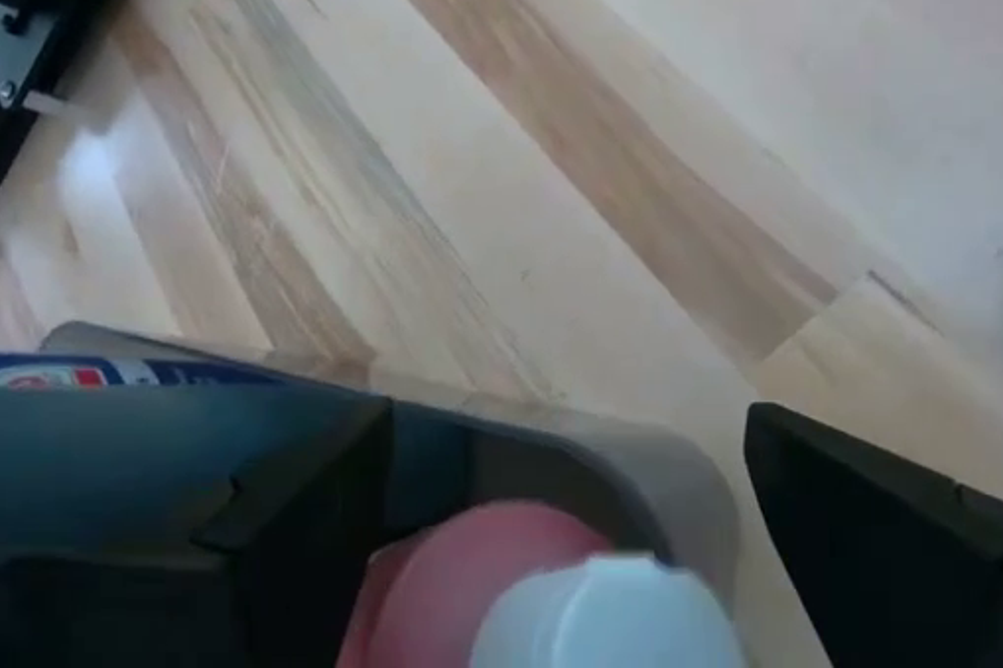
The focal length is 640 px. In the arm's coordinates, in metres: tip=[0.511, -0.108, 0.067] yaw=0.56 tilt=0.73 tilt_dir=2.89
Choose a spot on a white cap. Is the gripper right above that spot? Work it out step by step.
White cap: at (619, 611)
Spot straight below the gripper: (694, 420)
Error right in the picture: about 0.020 m (measured in the arm's xy plane; from this camera angle, the point appears left of the landing spot)
Error up in the picture: about -0.021 m
Picture right, in the arm's axes = (cos(yaw), sin(yaw)) = (cos(0.56), sin(0.56)) = (0.847, 0.531)
Picture up, in the arm's axes = (-sin(yaw), cos(yaw)) = (-0.531, 0.847)
Move = error right * picture right + error up * picture up = 0.020 * (0.847, 0.531) + (-0.021) * (-0.531, 0.847) = (0.028, -0.007) m
Goal = tip + move = (0.511, -0.108) + (0.028, -0.007) = (0.539, -0.115) m
Length of the move = sqrt(0.028^2 + (-0.007)^2) = 0.029 m
Lined up (within 0.02 m)? 0.029 >= 0.02, so no
